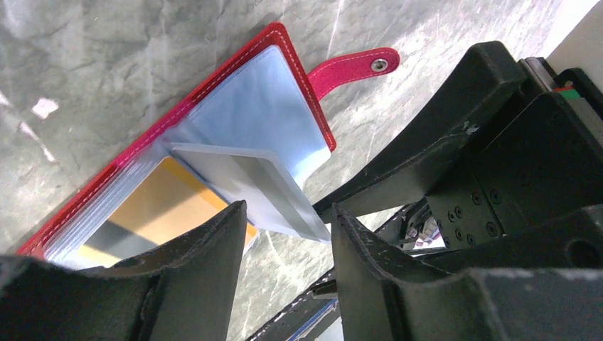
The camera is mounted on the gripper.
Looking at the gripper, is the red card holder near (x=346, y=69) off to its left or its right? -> Right.
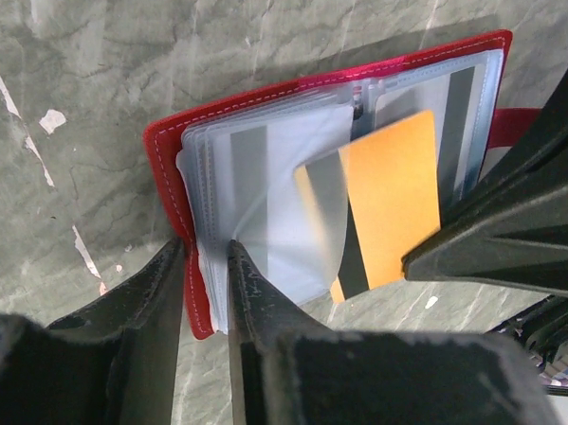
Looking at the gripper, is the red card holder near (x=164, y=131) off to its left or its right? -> Left.
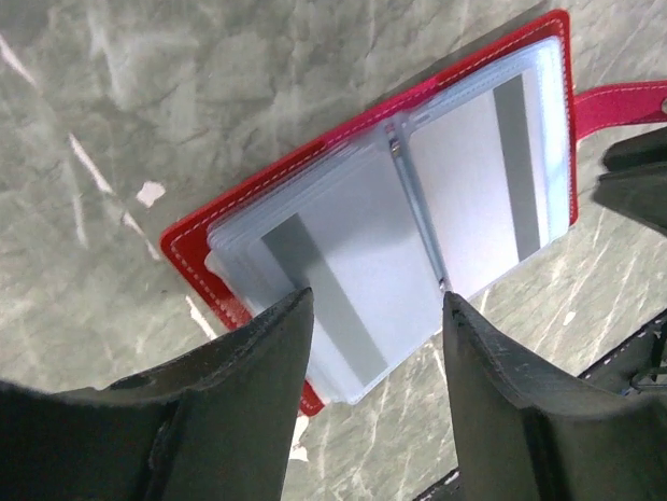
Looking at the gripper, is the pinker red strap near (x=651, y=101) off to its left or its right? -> Right.
